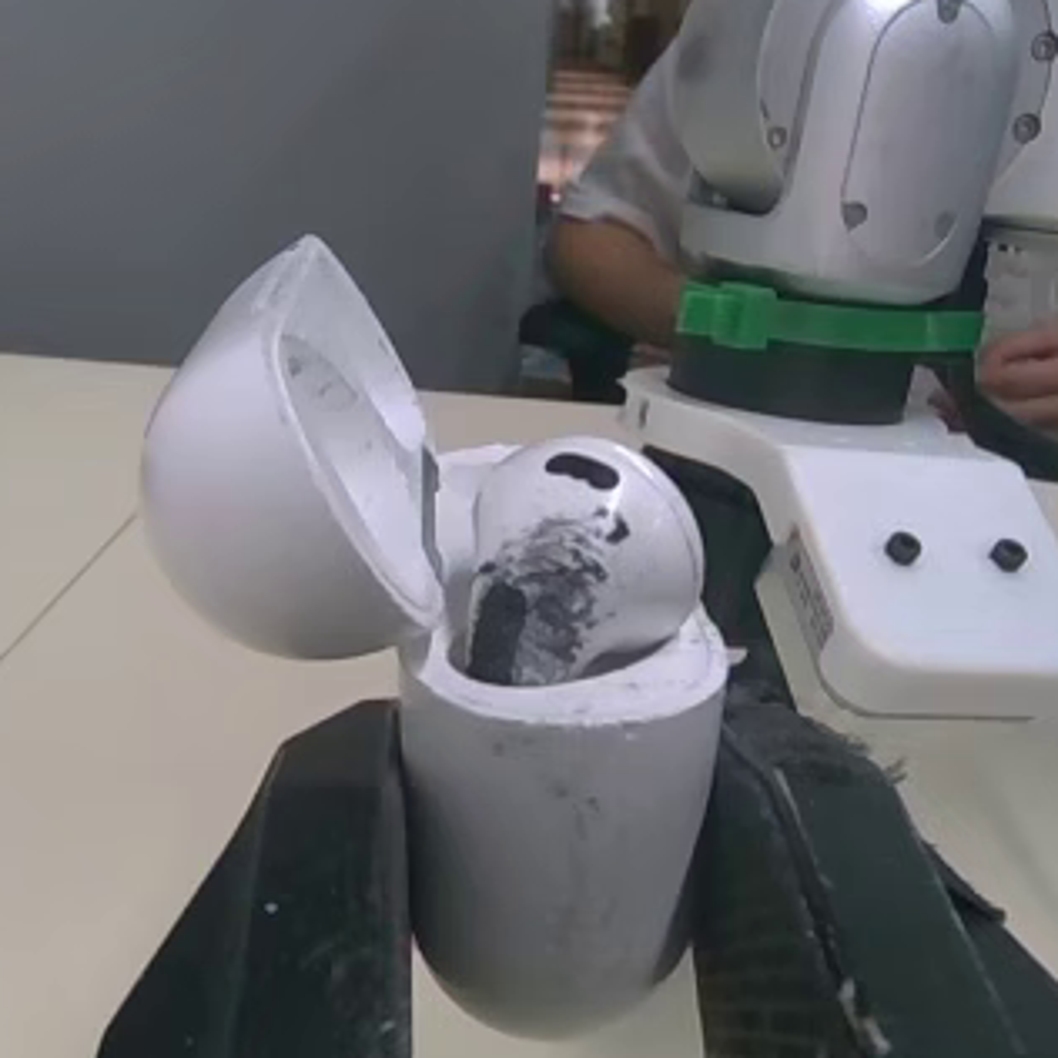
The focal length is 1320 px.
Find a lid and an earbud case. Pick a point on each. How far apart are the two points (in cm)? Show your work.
Lid: at (286, 457), depth ≈ 7.4 cm
Earbud case: at (309, 523), depth ≈ 7.5 cm
Gap in the image plane ≈ 0.4 cm
Depth gap = 7.5 - 7.4 = 0.1 cm
Straight-line distance = √(gap in the image plane² + depth gap²) = √(0.4² + 0.1²) = 0.4 cm
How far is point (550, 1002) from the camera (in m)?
0.08
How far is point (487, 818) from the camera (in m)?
0.08
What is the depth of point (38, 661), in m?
0.38
